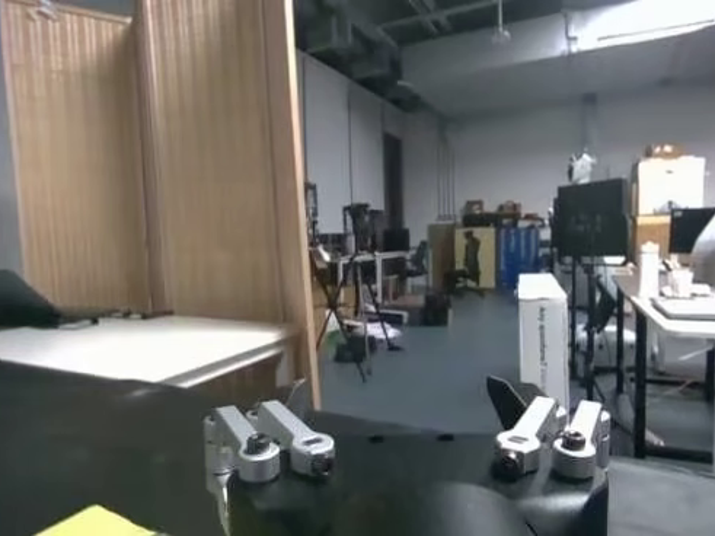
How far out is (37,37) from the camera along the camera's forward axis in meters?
1.949

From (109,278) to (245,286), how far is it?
818mm

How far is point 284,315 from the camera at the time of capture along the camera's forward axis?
170.5cm

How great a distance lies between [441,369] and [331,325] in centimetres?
142.1

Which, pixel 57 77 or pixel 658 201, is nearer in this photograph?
pixel 57 77

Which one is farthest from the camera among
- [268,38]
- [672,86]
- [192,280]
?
[672,86]

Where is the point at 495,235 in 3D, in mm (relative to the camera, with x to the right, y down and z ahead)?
(2223, -523, 7616)

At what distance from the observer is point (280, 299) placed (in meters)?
1.731

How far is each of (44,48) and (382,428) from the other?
214.2 centimetres

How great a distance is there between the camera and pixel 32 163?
6.436ft

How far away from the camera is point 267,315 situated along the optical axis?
5.741 feet

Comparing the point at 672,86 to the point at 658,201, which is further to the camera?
the point at 672,86

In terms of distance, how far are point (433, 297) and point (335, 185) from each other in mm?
2734

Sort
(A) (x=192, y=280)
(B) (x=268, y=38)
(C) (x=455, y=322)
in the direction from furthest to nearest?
(C) (x=455, y=322) → (A) (x=192, y=280) → (B) (x=268, y=38)

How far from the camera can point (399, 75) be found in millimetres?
7132

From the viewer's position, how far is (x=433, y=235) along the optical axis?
7.830 m

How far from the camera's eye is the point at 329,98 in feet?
23.365

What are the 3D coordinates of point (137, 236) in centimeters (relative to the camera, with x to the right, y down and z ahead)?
(-101.6, -14.4, 225.6)

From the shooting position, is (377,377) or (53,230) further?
(377,377)

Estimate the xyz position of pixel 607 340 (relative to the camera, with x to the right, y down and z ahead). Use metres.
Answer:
(1.852, 0.533, 3.448)

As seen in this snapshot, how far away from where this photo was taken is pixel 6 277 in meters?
1.384

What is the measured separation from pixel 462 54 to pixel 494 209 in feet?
8.176

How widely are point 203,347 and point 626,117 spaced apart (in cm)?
785.9
